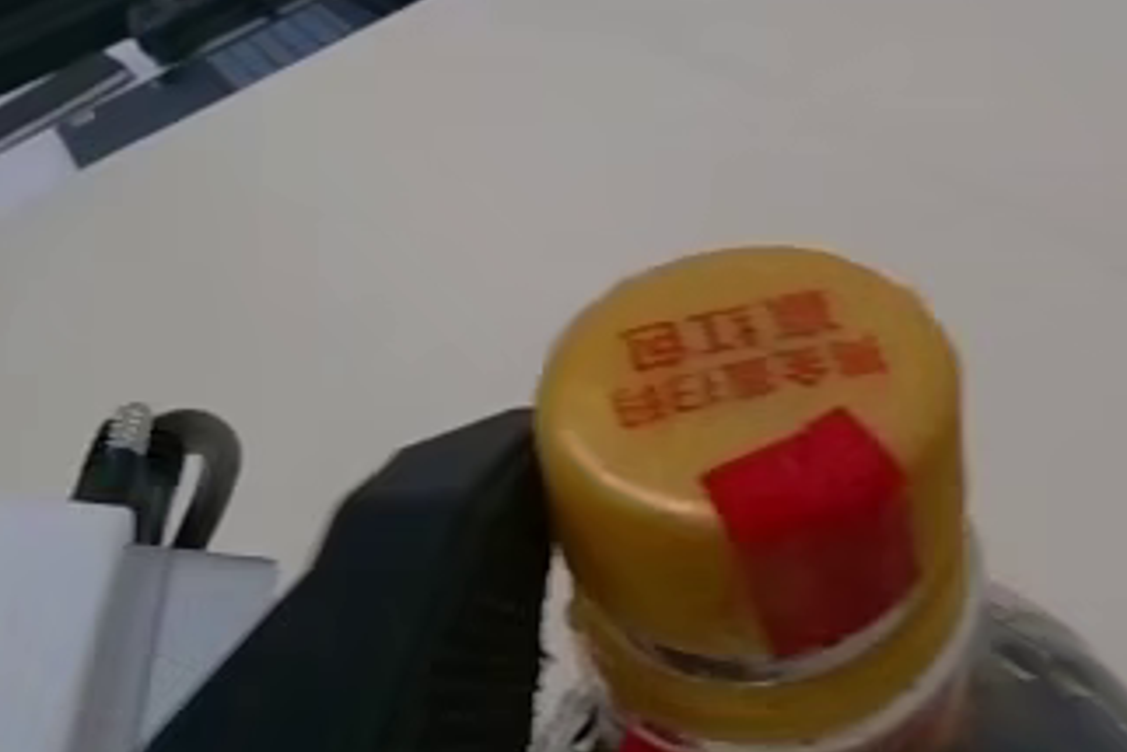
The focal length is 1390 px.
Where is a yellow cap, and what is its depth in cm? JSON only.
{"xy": [747, 424], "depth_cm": 8.3}
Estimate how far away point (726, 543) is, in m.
0.079
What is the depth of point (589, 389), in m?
0.088
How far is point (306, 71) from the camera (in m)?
0.597
